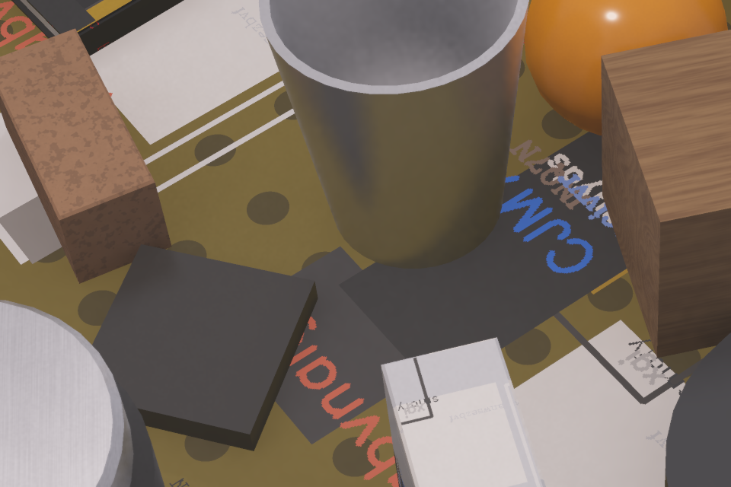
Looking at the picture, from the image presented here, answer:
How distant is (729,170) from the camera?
0.587 m

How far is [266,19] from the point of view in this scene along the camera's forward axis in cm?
59.8

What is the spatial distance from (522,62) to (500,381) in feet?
0.649

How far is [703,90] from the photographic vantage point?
0.605 metres

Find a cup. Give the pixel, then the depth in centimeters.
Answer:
[410, 139], 59.6 centimeters

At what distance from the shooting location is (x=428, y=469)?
51.5 centimetres

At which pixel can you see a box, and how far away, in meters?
[80, 156], 0.652 meters

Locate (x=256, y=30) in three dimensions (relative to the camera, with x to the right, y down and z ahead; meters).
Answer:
(-0.036, -0.070, 0.722)

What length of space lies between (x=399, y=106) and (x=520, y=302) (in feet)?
0.295

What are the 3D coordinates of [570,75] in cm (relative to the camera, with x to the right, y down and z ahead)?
(6.1, -5.0, 64.6)

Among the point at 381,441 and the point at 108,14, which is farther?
the point at 108,14

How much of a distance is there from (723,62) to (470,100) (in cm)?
7.6

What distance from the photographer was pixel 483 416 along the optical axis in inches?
20.58

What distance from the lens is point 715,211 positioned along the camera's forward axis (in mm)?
579

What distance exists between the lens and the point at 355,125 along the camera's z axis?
0.593m

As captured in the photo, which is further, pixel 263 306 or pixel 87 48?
pixel 87 48

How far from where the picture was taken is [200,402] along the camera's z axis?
621 mm

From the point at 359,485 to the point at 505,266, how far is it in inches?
3.40
